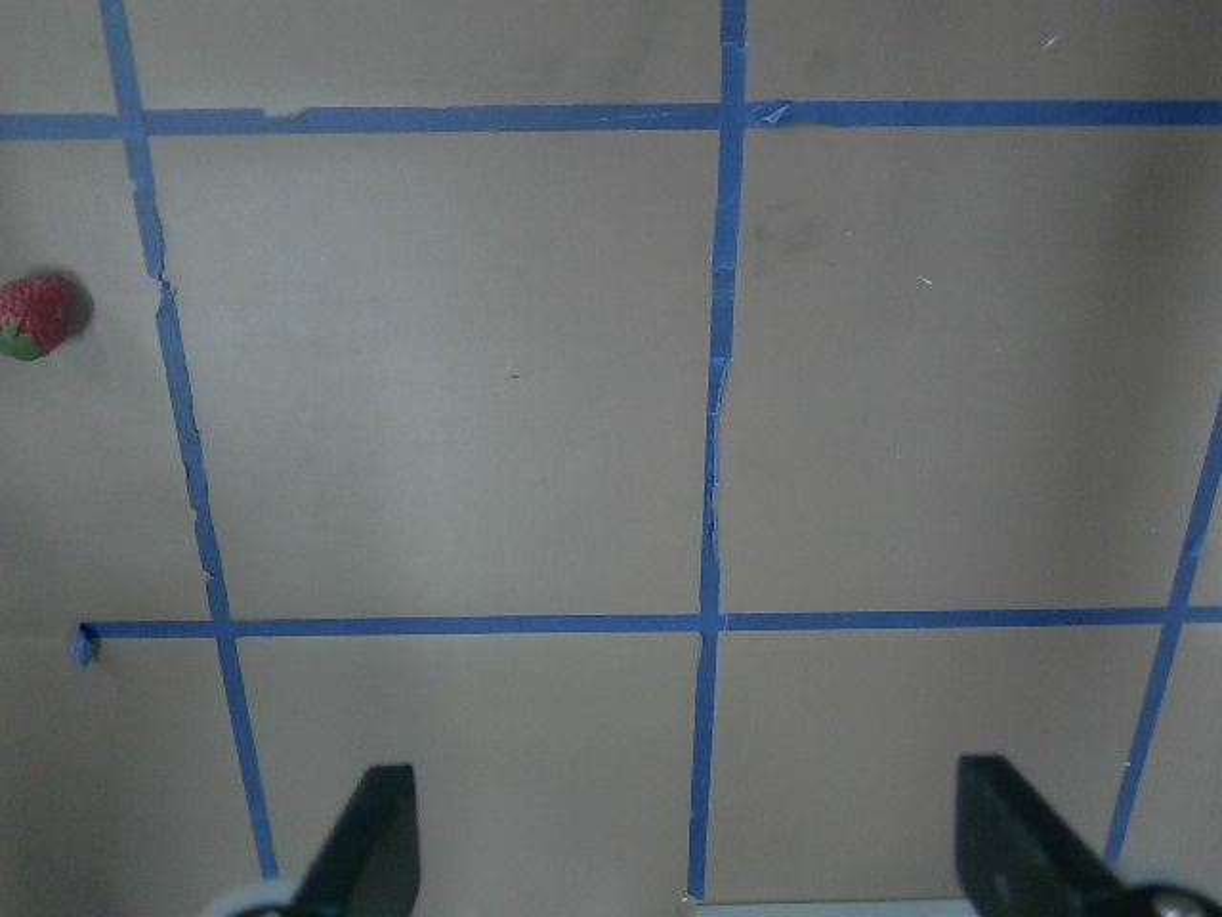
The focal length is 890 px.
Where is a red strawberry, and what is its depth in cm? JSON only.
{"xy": [35, 304], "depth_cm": 36.2}
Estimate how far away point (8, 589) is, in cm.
43.3
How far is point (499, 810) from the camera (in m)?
0.490
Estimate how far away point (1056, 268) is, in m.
0.384
